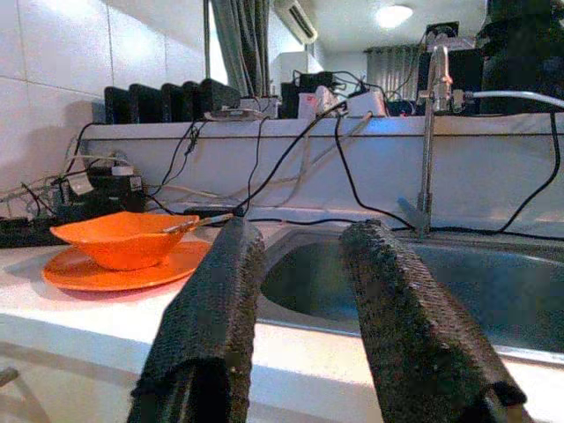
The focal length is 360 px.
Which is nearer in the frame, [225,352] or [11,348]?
[225,352]

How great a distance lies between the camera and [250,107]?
1.043m

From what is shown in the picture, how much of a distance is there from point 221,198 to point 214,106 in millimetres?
235

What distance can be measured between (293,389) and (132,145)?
2.710 feet

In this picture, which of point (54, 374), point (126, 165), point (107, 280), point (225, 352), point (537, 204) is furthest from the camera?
point (126, 165)

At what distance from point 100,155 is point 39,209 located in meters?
0.205

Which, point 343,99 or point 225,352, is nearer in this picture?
point 225,352

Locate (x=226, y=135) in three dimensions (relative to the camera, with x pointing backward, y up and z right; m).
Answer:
(-0.817, 0.169, -0.128)

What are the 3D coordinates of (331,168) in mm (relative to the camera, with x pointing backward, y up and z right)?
(-776, 87, 109)

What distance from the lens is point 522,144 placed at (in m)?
0.657

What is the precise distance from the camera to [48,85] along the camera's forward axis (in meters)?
0.880

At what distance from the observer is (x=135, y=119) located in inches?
37.20

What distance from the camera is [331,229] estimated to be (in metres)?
0.753

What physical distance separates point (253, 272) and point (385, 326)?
0.031 m

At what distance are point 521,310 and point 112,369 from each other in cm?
63.2

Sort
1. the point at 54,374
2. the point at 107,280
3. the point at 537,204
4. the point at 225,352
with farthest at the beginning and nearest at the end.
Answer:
the point at 537,204
the point at 107,280
the point at 54,374
the point at 225,352

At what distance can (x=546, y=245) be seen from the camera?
0.630 m

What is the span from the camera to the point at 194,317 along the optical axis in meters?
0.063

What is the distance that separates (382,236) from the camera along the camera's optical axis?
88mm

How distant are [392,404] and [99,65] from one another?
3.886ft

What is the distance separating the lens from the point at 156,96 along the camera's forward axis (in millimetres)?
981

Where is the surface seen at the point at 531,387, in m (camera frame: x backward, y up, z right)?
(-0.251, -0.128, 0.179)

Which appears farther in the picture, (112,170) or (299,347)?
(112,170)
